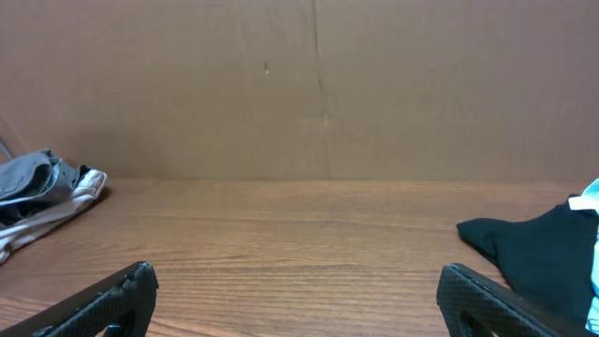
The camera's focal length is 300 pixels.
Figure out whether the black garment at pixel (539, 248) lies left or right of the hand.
right

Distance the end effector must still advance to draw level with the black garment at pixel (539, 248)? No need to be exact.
approximately 22 cm

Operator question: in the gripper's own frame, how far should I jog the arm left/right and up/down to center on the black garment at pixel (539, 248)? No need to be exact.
29 cm to the right; 17 cm down

